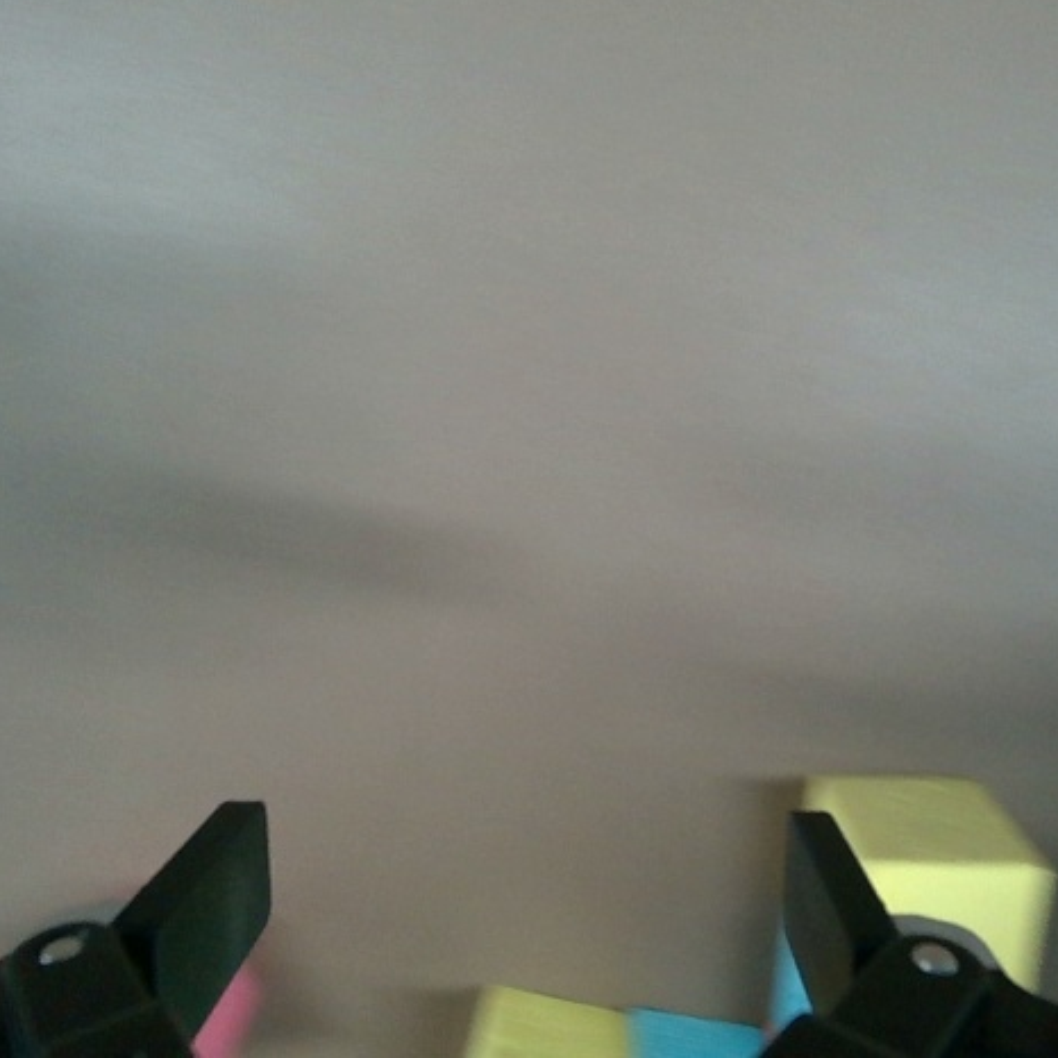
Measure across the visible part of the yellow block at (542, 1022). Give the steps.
Actual size: about 6.5 cm
Edge pixels: (473, 1022), (625, 1022)
Size in pixels = 625 - 473 = 152 px
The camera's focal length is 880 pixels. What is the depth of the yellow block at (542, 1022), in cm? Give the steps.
Distance = focal length * actual size / size in pixels = 880 * 6.5 / 152 = 37.6 cm
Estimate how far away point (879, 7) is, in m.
0.284
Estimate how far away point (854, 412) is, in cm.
31.4
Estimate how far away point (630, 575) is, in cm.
32.7
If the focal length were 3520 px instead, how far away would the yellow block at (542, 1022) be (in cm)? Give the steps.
Distance = focal length * actual size / size in pixels = 3520 * 6.5 / 152 = 150.5 cm
